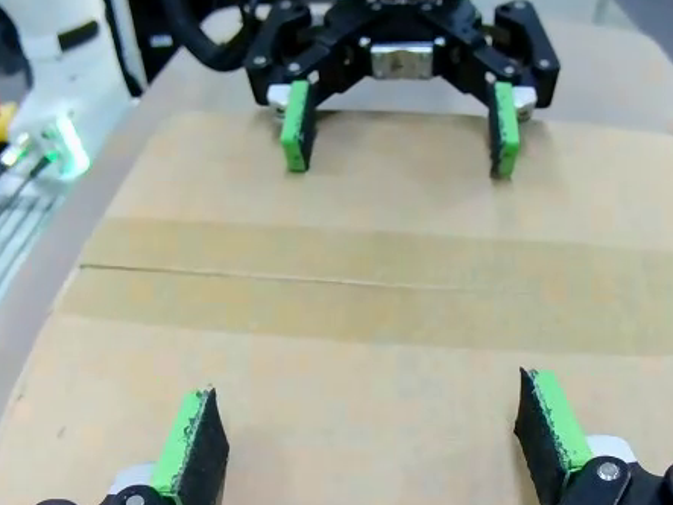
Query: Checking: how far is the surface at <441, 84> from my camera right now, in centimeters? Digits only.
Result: 52.1
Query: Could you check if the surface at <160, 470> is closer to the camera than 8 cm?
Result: No
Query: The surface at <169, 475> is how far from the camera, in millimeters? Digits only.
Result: 101
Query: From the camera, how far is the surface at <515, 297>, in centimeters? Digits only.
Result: 18.1
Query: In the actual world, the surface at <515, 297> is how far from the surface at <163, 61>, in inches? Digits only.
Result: 69.2
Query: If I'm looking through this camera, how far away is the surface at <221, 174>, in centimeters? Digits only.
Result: 24.2
